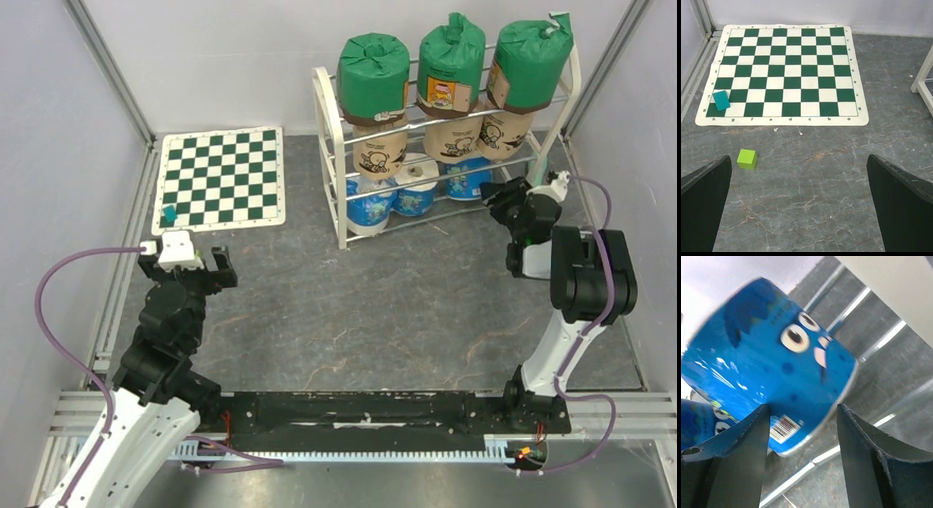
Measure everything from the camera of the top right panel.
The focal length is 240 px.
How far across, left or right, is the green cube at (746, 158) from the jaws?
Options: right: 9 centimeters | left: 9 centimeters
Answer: left: 9 centimeters
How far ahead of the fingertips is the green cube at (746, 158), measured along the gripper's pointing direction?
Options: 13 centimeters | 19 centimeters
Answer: 13 centimeters
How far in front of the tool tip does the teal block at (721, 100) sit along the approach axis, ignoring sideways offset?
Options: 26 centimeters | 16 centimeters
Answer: 26 centimeters
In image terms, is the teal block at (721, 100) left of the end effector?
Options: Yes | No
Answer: Yes
